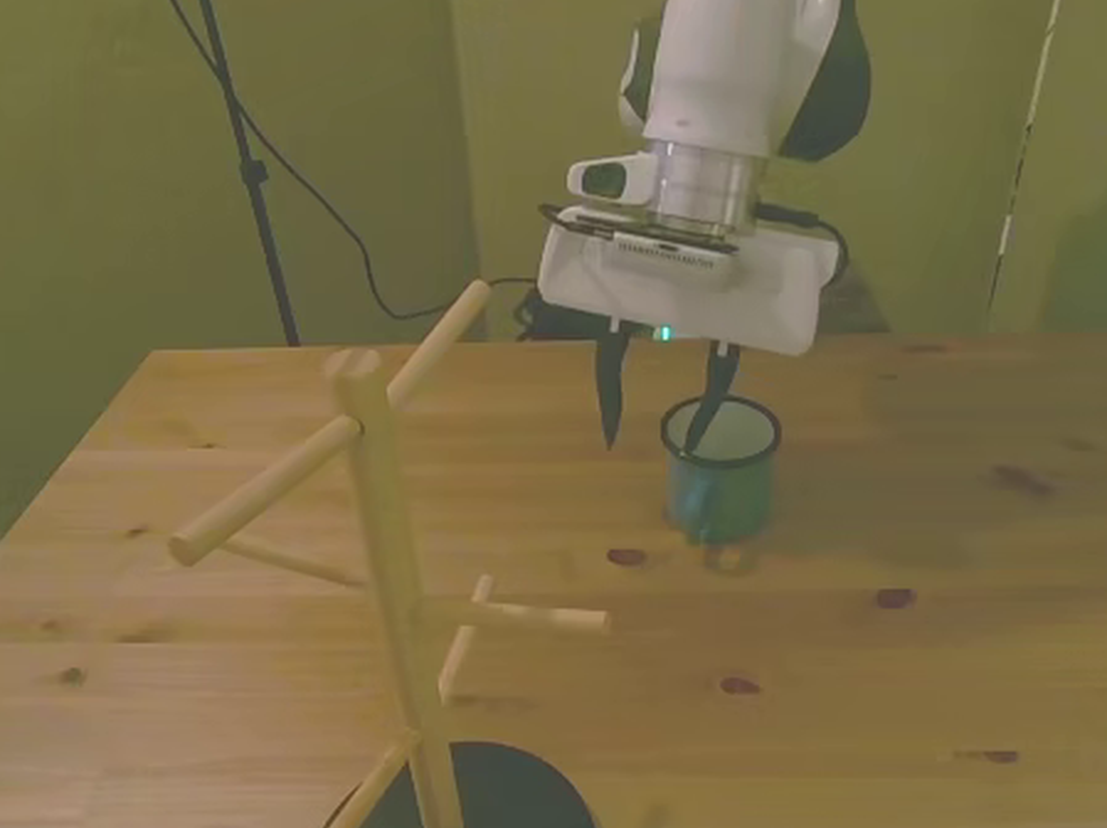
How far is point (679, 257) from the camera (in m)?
0.667
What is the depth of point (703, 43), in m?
0.602
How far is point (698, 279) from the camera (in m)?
0.664
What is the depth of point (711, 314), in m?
0.667
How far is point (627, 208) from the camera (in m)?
0.658
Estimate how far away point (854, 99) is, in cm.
69.6
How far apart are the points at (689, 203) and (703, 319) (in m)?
0.083
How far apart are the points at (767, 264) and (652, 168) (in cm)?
10.1
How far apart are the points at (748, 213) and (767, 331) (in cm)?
8.0
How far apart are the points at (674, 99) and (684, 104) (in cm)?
0.9
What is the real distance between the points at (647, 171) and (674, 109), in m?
0.042
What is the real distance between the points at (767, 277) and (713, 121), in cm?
10.9
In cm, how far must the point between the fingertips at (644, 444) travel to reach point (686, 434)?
3.8
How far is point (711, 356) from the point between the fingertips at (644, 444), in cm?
8.8
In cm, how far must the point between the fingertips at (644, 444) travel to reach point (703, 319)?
11.1
